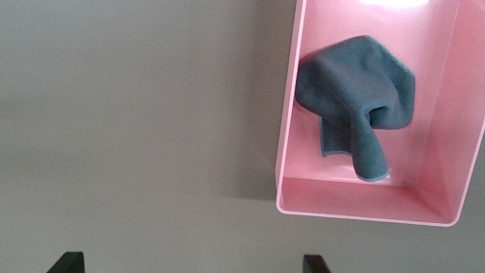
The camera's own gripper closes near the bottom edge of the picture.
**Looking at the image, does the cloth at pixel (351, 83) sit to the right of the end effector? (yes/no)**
yes

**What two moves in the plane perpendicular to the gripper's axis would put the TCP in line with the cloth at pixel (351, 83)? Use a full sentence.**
The sideways and vertical offset from the gripper's axis to the cloth at pixel (351, 83) is 18.2 cm right and 8.0 cm up.

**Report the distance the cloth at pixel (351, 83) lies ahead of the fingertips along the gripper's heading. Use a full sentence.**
The approach depth from the fingertips to the cloth at pixel (351, 83) is about 32.4 cm.

